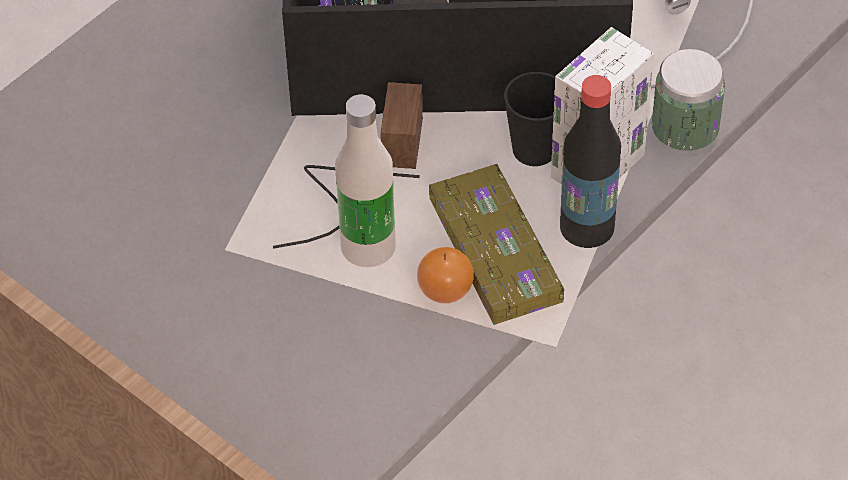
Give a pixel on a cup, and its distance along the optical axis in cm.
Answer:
(531,117), 257.3 cm

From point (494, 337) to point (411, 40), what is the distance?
34.8 cm

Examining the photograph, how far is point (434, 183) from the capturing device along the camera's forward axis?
251.8 cm

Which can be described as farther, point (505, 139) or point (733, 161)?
point (733, 161)

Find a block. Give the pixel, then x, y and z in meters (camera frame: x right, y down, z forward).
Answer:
(402,123), at (-0.024, -0.128, 2.527)

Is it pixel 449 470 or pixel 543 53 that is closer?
pixel 543 53

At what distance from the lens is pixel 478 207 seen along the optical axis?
8.192ft

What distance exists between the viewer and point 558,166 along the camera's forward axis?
2.527m

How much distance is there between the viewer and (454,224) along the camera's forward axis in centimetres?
248.3

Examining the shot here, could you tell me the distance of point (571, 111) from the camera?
8.008ft

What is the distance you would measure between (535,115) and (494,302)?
262 mm

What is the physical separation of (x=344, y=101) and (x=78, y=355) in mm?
491

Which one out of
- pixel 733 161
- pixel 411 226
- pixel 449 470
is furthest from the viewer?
pixel 733 161

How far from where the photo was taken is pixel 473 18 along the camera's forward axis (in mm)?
2494

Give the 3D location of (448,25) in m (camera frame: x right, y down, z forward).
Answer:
(0.027, -0.234, 2.502)

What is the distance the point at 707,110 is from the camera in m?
2.521

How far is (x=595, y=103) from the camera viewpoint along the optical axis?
2327mm

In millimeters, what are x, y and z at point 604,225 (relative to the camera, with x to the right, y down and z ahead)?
(194, -16, 2469)

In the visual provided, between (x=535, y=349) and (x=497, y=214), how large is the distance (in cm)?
109.4
